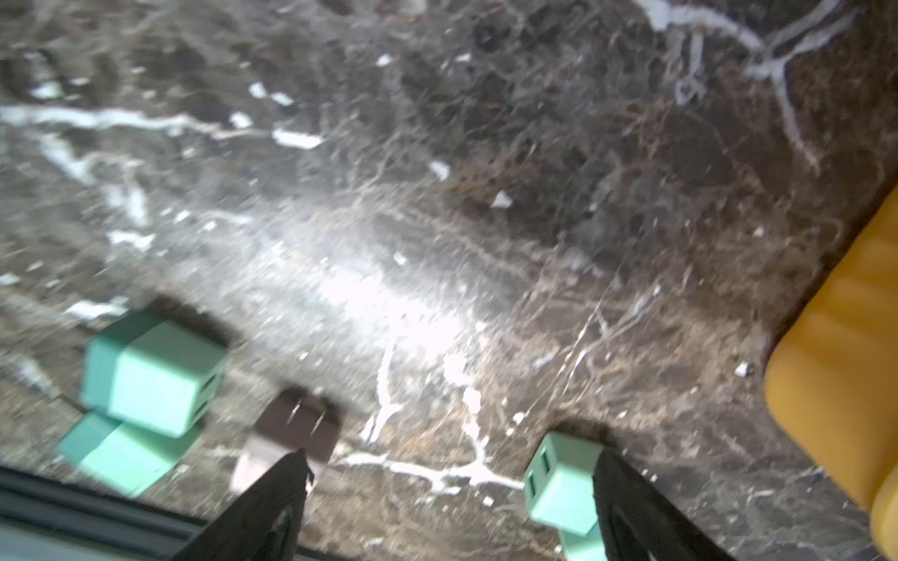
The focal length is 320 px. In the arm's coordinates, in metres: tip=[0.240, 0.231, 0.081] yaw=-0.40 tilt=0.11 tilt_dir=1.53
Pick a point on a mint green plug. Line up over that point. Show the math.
Mint green plug: at (154, 369)
Where the gripper would land: (451, 341)
Error right in the picture ~ -0.129 m
Error up in the picture ~ 0.001 m
Picture right, in the arm's axes = (cos(yaw), sin(yaw)) = (cos(-0.40), sin(-0.40)) = (0.921, -0.389)
Picture up, in the arm's axes = (-sin(yaw), cos(yaw)) = (0.389, 0.921)
Move = error right * picture right + error up * picture up = -0.129 * (0.921, -0.389) + 0.001 * (0.389, 0.921) = (-0.118, 0.051) m
Target = tip + move = (0.240, 0.231) + (-0.118, 0.051) = (0.122, 0.282) m
Distance to move = sqrt((-0.118)**2 + 0.051**2) = 0.129 m
Lined up already (within 0.02 m)? 0.129 >= 0.02, so no
